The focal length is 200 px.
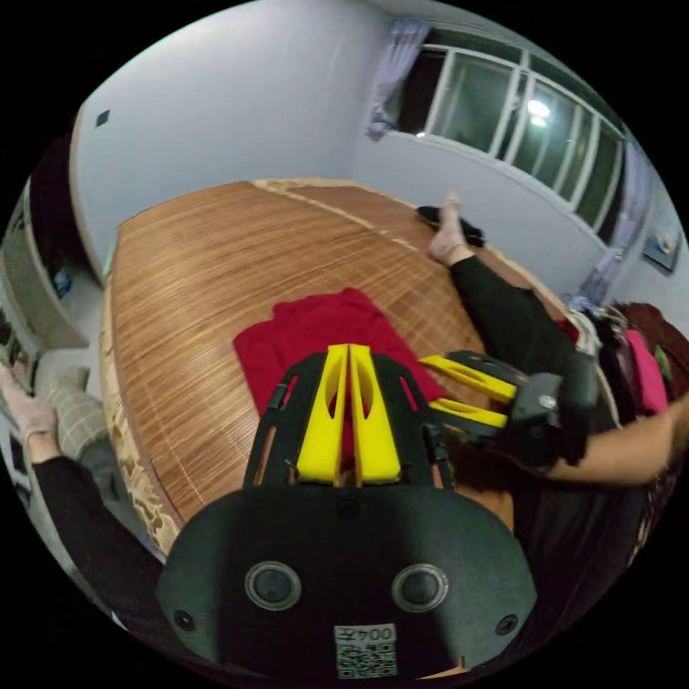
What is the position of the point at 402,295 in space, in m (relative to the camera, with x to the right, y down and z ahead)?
(0.174, -0.178, 0.613)

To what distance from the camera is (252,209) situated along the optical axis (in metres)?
0.896

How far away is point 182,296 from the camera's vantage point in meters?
0.434

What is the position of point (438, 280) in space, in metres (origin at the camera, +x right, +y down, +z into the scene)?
(0.361, -0.281, 0.732)

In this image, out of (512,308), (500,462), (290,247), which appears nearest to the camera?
(500,462)

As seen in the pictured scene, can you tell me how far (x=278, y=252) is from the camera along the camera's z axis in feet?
2.077

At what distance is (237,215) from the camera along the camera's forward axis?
813 millimetres

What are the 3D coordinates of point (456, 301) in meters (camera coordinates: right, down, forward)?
(0.408, -0.189, 0.679)

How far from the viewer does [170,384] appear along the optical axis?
300 millimetres

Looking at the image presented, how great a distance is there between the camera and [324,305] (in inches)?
18.86

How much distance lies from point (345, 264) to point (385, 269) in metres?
0.148

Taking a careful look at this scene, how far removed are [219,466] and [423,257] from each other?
3.326 feet

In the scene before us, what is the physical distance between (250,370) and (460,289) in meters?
0.759

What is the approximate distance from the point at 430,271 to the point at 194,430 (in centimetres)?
90.9

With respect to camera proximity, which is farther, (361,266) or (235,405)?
(361,266)

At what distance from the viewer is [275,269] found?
1.875ft

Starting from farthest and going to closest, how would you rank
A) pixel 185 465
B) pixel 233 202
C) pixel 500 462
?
pixel 233 202
pixel 500 462
pixel 185 465

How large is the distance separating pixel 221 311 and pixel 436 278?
0.761m

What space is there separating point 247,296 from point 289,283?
125 mm

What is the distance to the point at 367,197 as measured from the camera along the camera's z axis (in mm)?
1467

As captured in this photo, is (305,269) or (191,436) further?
(305,269)

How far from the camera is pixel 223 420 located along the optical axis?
0.294 meters
